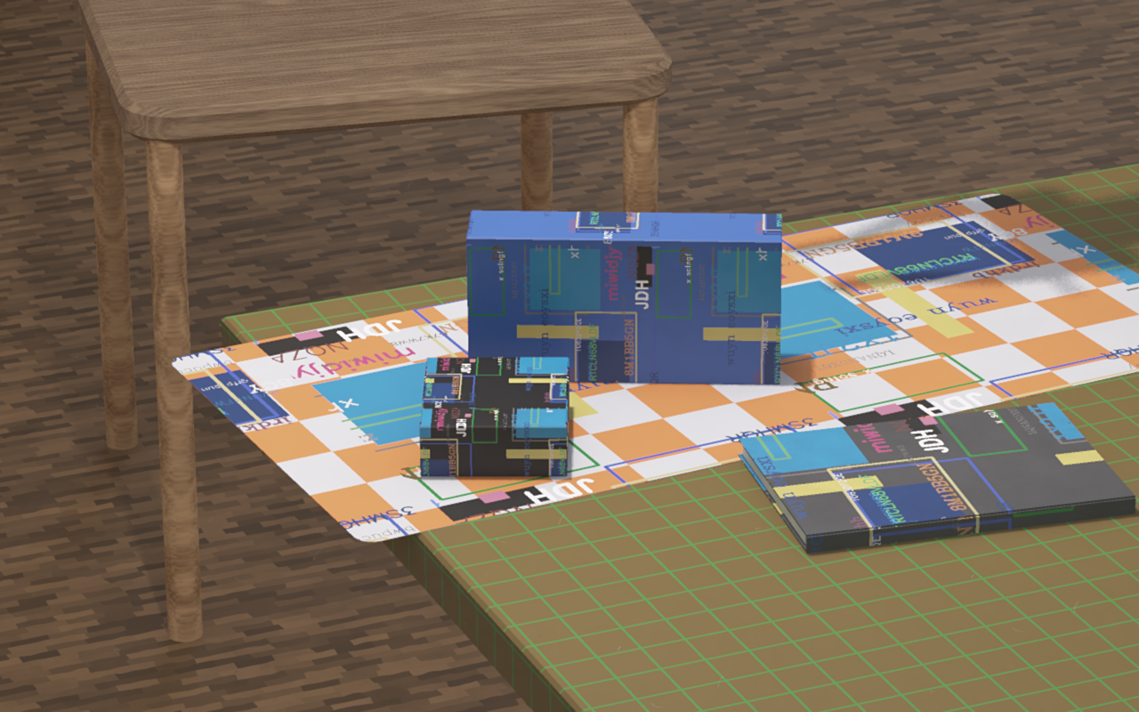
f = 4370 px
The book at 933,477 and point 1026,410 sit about 10 centimeters from each other.
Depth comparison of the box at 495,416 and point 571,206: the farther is point 571,206.
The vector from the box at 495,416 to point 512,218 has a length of 15 centimeters.
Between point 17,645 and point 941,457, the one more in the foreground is point 941,457.
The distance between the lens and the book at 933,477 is 224 centimeters.
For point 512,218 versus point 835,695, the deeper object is point 512,218.
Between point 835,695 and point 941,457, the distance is 25 centimeters.
